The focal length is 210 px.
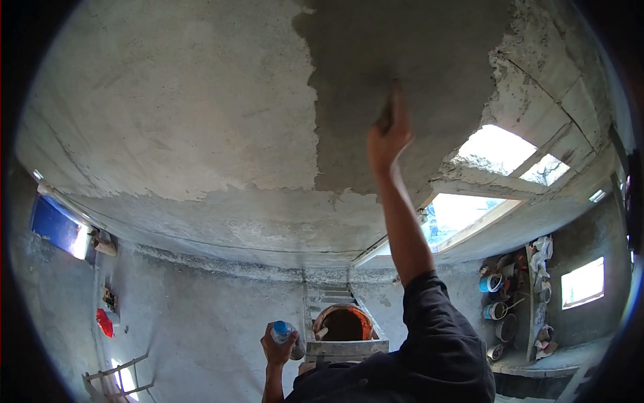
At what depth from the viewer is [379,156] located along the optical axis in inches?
13.17

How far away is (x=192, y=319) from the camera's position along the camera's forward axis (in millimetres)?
1864

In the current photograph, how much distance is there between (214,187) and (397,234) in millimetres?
674

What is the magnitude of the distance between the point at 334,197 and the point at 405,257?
18.16 inches

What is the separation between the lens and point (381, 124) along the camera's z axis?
12.01 inches

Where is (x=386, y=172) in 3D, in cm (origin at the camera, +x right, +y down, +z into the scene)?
(10.5, -4.9, 34.5)

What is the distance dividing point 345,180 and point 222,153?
40.2cm

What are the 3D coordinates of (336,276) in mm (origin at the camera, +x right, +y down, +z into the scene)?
(135, 932, 2442)

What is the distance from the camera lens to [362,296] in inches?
90.87

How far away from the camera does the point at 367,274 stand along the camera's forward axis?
2517 mm

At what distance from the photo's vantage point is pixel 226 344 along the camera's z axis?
1.827 metres

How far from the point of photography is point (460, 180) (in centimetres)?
66.8

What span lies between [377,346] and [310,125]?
2.766ft

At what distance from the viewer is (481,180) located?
0.647m

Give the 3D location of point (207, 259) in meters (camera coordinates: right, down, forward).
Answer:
(-1.507, 0.738, 2.247)

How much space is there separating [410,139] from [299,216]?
741mm

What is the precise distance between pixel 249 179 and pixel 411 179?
0.554 metres

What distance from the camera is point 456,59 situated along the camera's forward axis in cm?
25.6
